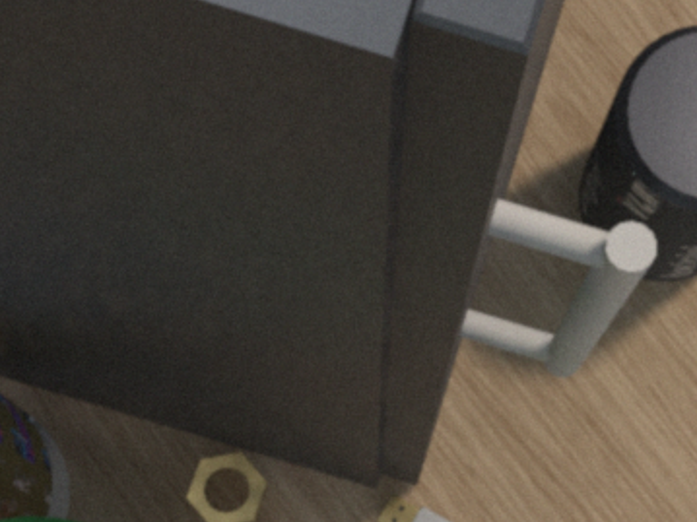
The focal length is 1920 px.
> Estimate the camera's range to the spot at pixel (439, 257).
About 33.2 cm.
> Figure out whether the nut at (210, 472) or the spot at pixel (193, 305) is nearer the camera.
the spot at pixel (193, 305)
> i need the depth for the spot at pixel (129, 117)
Somewhere near 28.1 cm.
